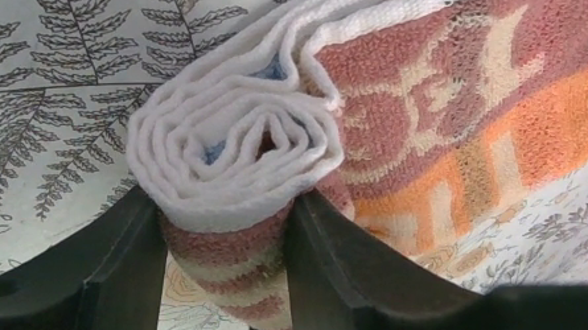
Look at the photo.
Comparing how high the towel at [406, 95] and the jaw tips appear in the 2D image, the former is higher.
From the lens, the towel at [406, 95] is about 14.9cm away.
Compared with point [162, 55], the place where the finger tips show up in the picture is lower.
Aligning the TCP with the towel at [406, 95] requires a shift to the right.
